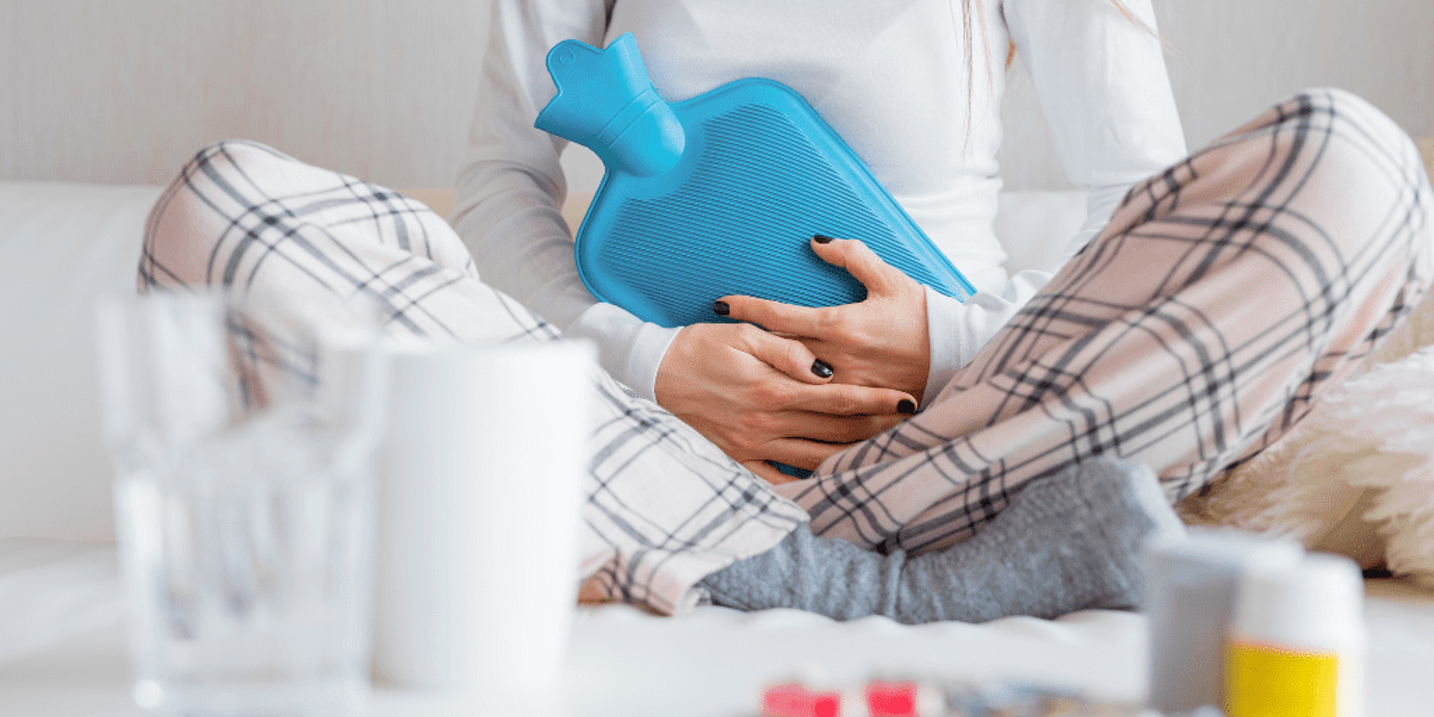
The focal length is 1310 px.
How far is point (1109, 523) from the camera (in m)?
0.643
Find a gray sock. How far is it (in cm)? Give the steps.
Position in the image: (976, 572)
Edges: (714, 601), (1184, 528)
Size in the image = sqrt((1184 - 714)^2 + (601 - 528)^2) = 476 px
Physical size ≈ 24.6 cm
Depth = focal length * physical size / size in the image = 1310 * 24.6 / 476 = 67.7 cm
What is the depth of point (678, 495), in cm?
73.5
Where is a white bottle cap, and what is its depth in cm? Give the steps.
Position in the image: (1301, 604)
Edges: (1235, 611), (1363, 598)
Size in the image = sqrt((1363 - 1235)^2 + (611 - 598)^2) = 129 px
Physical size ≈ 4.3 cm
Depth = focal length * physical size / size in the image = 1310 * 4.3 / 129 = 43.7 cm
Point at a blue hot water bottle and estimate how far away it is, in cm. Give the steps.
Position in the image: (720, 192)
Edges: (535, 123), (969, 291)
Size in the image = sqrt((969 - 535)^2 + (291 - 123)^2) = 465 px
Physical size ≈ 33.2 cm
Depth = focal length * physical size / size in the image = 1310 * 33.2 / 465 = 93.5 cm
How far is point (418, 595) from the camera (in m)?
0.473
